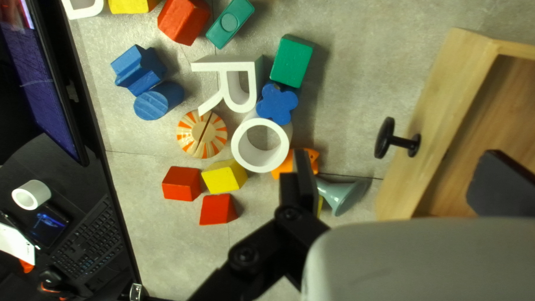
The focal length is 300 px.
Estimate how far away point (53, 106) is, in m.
0.39
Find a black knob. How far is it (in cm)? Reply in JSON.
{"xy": [387, 139], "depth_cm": 20.0}
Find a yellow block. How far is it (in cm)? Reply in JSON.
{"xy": [225, 178], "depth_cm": 35.3}
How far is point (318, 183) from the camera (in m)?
0.35
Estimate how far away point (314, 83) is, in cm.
31.6
